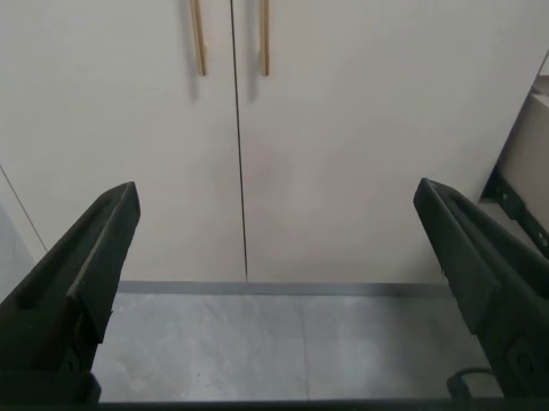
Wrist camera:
(1) Point (381, 368): how much farther than point (420, 148)? Roughly is fine. Reply in plain English.
Solution: Taking point (420, 148) as the reference, point (381, 368) is farther away by 192 mm.
(2) In this picture, how far from the camera is point (541, 238)? Roughly is fine. Reply in plain English.
Solution: In this image, the depth of point (541, 238) is roughly 544 mm.
(3) How much farther than point (548, 70) is point (254, 243) from the camera? Roughly is fine. Reply in plain English.
Solution: Along the optical axis, point (254, 243) is offset behind point (548, 70) by 207 mm.
(4) depth of point (38, 184)
Roughly is fine. Reply in plain English.
Solution: The camera's distance to point (38, 184) comes out to 617 mm.
(5) Is distance camera to point (45, 85) smaller than 400 mm?
Solution: Nope
